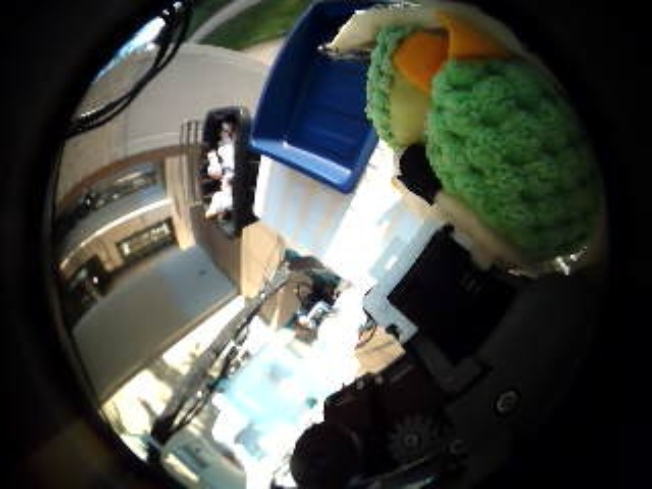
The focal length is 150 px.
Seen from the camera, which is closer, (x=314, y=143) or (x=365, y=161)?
(x=365, y=161)

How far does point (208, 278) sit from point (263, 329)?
1.71 metres

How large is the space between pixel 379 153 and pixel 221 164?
713 mm

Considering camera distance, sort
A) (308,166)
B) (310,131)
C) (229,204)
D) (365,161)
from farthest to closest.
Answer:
(229,204), (310,131), (308,166), (365,161)

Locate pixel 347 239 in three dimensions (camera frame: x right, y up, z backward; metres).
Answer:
(0.050, 0.002, -0.356)

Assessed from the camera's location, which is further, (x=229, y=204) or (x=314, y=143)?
(x=229, y=204)

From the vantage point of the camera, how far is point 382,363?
169.3 cm

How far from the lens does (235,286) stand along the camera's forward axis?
3.03 meters

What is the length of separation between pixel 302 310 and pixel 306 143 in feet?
2.37

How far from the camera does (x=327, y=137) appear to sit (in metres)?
0.28

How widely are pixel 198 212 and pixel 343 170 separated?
3.79 m

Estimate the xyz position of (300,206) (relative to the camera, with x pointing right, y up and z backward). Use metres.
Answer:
(-0.064, 0.085, -0.384)

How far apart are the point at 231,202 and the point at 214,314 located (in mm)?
3030

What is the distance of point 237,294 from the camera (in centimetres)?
299.1

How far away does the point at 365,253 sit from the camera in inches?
13.68

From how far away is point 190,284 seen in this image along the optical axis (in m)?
2.59

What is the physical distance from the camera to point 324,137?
0.938ft

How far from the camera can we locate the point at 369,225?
0.32 meters

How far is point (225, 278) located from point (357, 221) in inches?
147.88

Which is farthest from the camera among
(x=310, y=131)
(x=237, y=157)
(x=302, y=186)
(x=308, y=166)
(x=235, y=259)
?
(x=235, y=259)

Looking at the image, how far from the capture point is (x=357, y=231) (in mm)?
337

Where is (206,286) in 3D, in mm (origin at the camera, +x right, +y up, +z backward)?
(-2578, -997, -2754)

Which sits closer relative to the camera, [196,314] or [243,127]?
[243,127]
